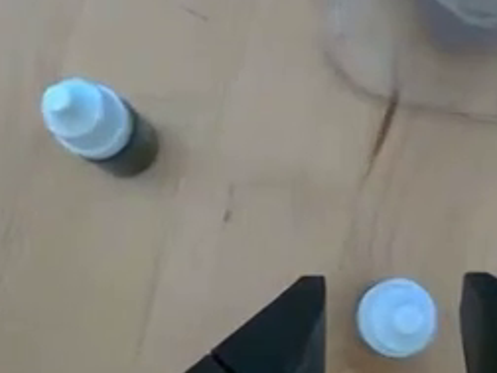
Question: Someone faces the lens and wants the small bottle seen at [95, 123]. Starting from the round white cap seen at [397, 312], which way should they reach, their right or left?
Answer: right

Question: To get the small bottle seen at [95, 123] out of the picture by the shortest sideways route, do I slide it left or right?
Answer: left

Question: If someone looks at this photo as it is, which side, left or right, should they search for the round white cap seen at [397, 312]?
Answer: right

